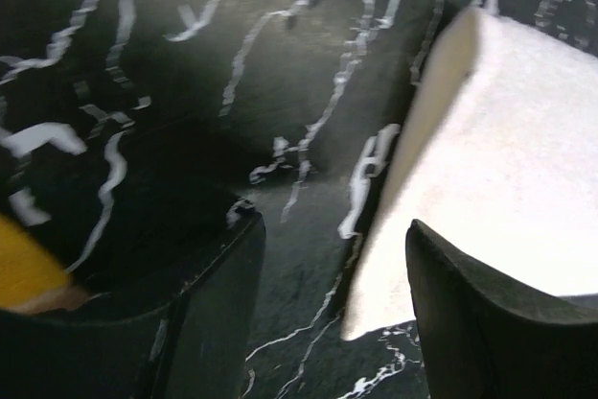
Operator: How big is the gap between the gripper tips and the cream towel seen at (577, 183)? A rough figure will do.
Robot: about 18 cm
